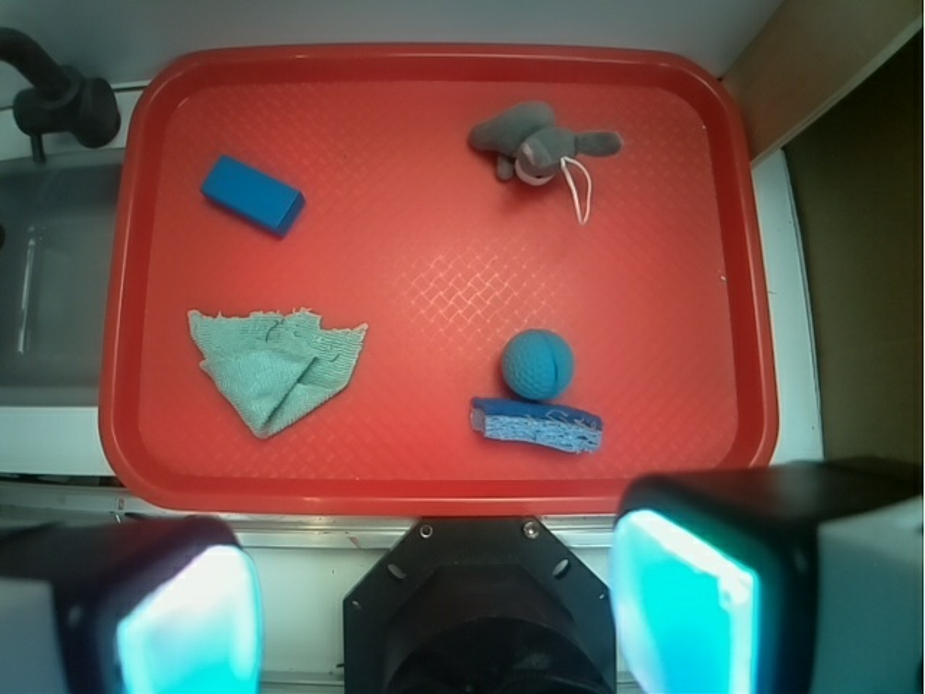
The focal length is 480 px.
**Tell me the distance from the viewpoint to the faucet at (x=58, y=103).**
276 millimeters

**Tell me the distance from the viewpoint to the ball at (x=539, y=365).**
259 millimeters

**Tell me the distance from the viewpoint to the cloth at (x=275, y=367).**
273 millimeters

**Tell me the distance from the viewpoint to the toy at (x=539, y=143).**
264 millimeters

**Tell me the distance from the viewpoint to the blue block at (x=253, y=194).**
290 millimeters

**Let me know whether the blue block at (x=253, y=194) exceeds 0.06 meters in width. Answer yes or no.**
No

